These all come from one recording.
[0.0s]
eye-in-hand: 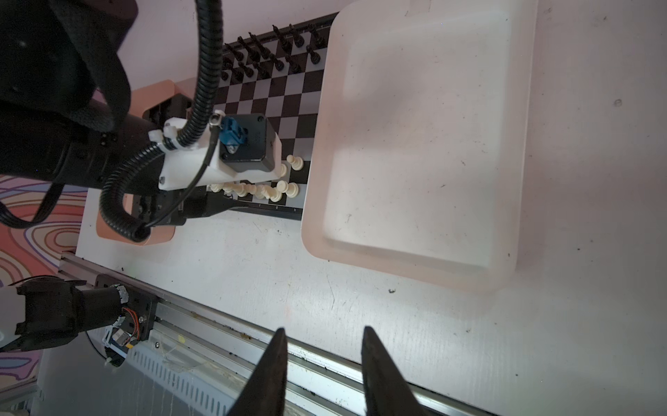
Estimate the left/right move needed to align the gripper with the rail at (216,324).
The lateral move that lines the hand up with the rail at (216,324) is 0.151 metres left.
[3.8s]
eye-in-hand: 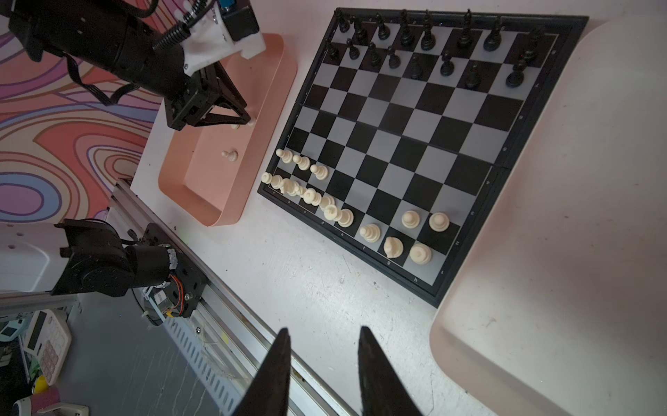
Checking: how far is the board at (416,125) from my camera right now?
Along the camera's viewing axis, the board at (416,125) is 0.234 metres out.
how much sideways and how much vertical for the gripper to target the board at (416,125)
The lateral and vertical move bringing the gripper in line with the board at (416,125) is 0.097 metres right and 0.050 metres up.
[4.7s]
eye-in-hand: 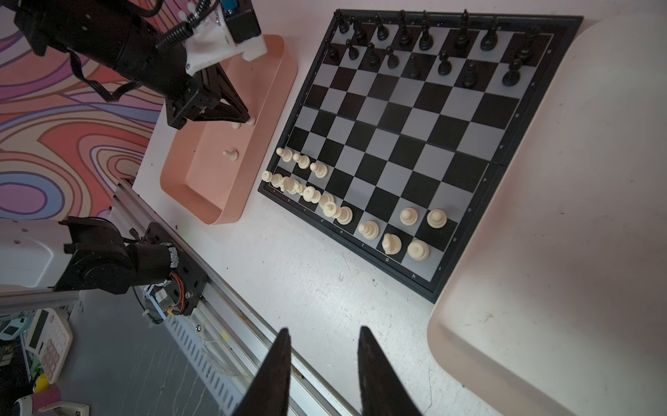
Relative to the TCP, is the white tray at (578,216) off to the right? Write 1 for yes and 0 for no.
1
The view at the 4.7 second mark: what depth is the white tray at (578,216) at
Measured from the camera, the white tray at (578,216) is 0.183 metres away.
